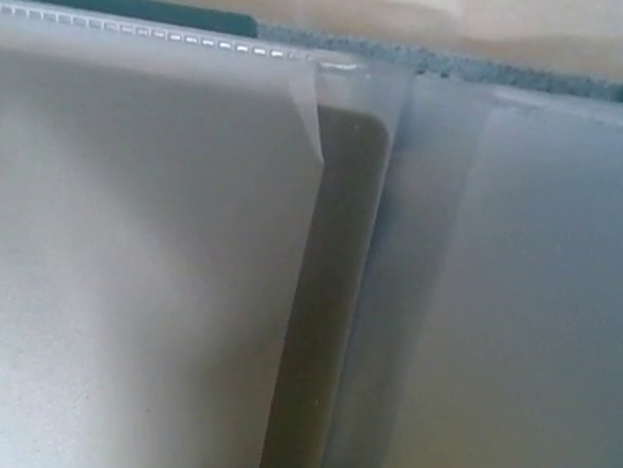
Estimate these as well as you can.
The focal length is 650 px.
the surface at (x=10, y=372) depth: 9.2 centimetres
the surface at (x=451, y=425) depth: 7.8 centimetres
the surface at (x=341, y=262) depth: 8.0 centimetres
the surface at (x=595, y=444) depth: 7.5 centimetres
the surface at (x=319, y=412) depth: 8.2 centimetres
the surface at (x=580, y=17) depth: 7.9 centimetres
